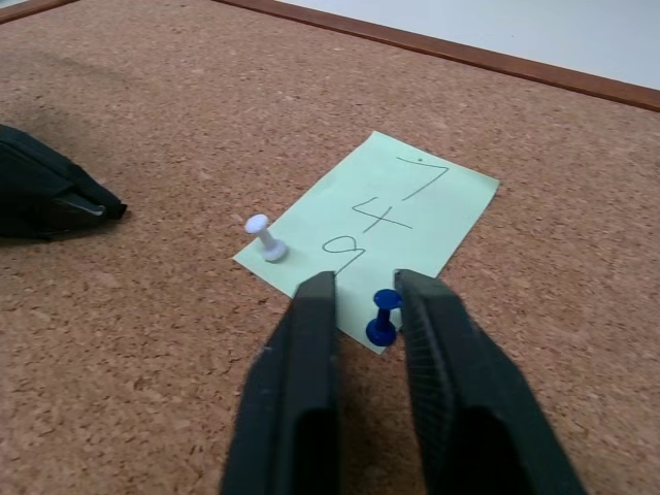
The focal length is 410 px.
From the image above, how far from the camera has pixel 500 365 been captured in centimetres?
6.5

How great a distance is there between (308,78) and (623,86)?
0.145 meters

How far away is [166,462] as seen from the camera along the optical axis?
8.0 centimetres

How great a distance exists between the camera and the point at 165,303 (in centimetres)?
10.6

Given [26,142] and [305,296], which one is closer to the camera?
[305,296]

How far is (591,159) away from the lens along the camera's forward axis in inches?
5.90

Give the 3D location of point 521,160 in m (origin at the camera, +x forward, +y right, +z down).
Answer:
(0.149, 0.073, -0.032)

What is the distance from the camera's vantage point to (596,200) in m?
0.134

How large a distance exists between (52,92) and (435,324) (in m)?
0.200

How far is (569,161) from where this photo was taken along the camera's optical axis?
0.489 feet

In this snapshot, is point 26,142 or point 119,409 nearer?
point 119,409

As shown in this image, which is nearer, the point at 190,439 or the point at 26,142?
the point at 190,439

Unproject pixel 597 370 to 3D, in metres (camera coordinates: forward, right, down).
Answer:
(0.094, 0.064, 0.029)

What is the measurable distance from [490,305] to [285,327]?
2.33 inches

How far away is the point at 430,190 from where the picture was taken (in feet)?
0.449

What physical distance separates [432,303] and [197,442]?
0.056 m

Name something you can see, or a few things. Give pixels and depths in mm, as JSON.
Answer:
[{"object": "green note", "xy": [387, 228], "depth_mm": 125}, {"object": "blue pushpin", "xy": [384, 315], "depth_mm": 96}, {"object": "white pushpin", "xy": [266, 237], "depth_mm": 113}]

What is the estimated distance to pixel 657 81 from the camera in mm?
202
